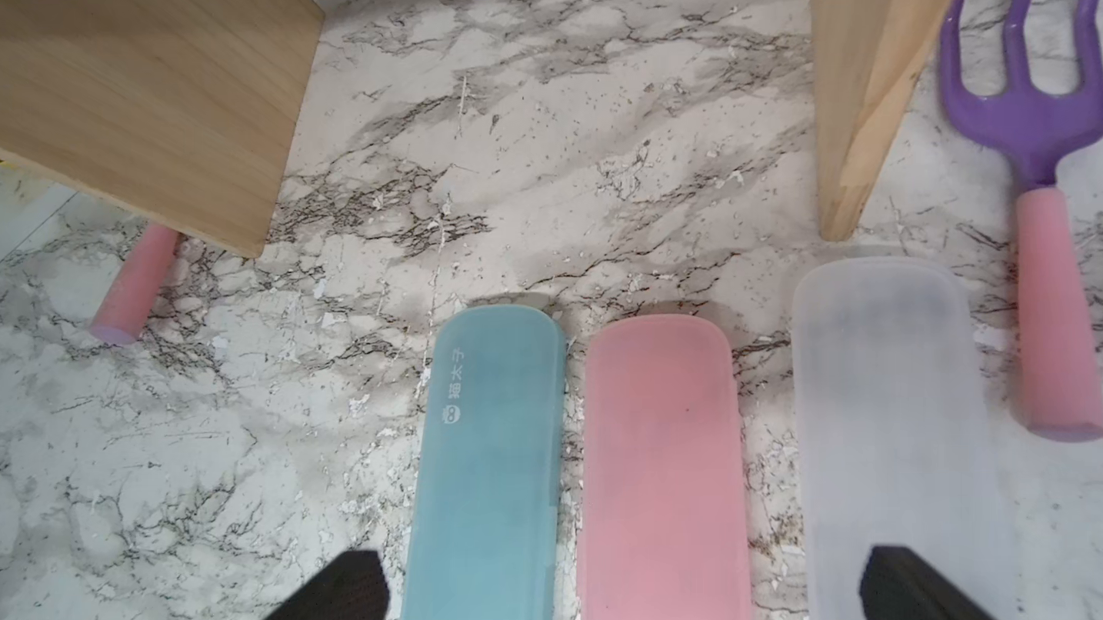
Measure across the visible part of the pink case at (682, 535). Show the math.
True span: about 7.7 cm
Endpoints: (581, 537), (746, 534)
Span in pixels = sqrt((746 - 581)^2 + (537 - 534)^2) = 165 px
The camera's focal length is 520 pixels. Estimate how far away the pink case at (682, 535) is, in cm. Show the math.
Distance from the camera = focal length * true span / span in pixels = 520 * 7.7 / 165 = 24.3 cm
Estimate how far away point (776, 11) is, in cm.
31.5
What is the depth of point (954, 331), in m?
0.228
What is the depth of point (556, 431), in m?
0.272
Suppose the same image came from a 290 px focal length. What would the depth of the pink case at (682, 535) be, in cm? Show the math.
Distance from the camera = focal length * true span / span in pixels = 290 * 7.7 / 165 = 13.5 cm
